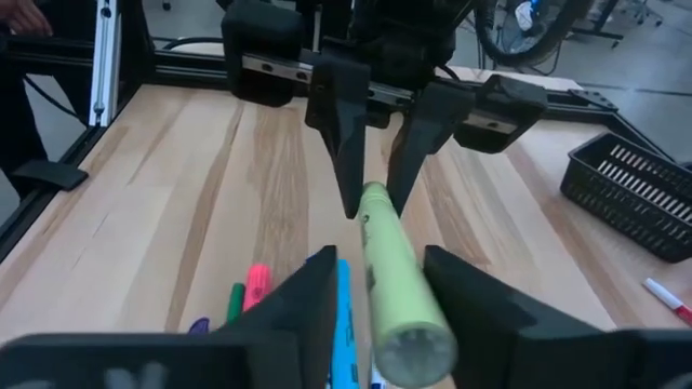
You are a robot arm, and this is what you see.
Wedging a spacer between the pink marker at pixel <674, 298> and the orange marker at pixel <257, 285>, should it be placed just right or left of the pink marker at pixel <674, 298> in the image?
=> left
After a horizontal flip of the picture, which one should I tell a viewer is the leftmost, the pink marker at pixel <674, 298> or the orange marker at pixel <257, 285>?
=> the pink marker
